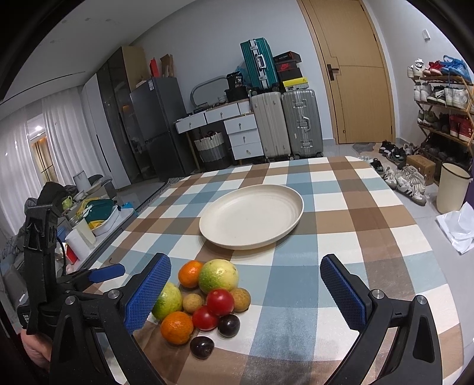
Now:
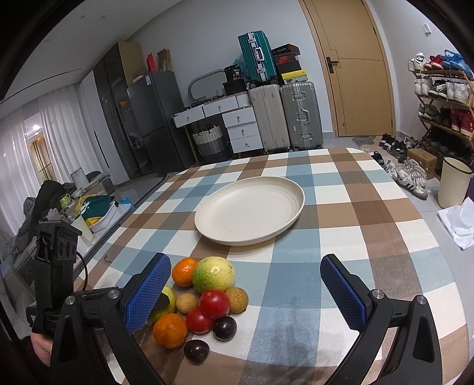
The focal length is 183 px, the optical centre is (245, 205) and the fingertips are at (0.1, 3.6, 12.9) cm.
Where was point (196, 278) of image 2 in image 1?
[202, 279]
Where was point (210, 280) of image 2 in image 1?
[215, 281]
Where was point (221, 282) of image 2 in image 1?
[225, 283]
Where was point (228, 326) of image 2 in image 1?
[232, 323]
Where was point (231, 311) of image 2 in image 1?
[234, 310]
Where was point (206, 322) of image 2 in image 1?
[211, 319]
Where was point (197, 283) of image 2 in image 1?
[203, 283]
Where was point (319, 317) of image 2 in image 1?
[317, 315]
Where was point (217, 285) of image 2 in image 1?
[222, 285]
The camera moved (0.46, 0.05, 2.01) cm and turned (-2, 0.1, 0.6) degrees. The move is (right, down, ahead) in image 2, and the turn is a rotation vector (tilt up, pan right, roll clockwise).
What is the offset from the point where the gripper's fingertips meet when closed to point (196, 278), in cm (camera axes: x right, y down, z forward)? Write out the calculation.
In image 1: (202, 279)
Lens distortion: small
Corrected for the turn = (202, 279) rotated by (2, -0.1, -0.6) degrees = (203, 272)
Parallax in x = 203 - 196 = 7 px, too small to triangulate
Estimated depth ≈ 21.0 cm
Right of the camera ≈ -6.2 cm
Down from the camera ≈ 9.3 cm
From the fingertips = (right, down, depth) - fingertips = (-6.2, 9.3, 21.0) - (0.1, 3.6, 12.9) = (-6.3, 5.7, 8.1) cm
Is that point where the fingertips would close? no
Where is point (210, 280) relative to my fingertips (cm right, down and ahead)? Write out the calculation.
In image 1: (215, 281)
Lens distortion: small
Corrected for the turn = (215, 281) rotated by (2, -0.1, -0.6) degrees = (216, 274)
Parallax in x = 216 - 210 = 6 px, too small to triangulate
Estimated depth ≈ 20.4 cm
Right of the camera ≈ -4.2 cm
Down from the camera ≈ 9.1 cm
From the fingertips = (right, down, depth) - fingertips = (-4.2, 9.1, 20.4) - (0.1, 3.6, 12.9) = (-4.3, 5.5, 7.5) cm
Is that point where the fingertips would close? no
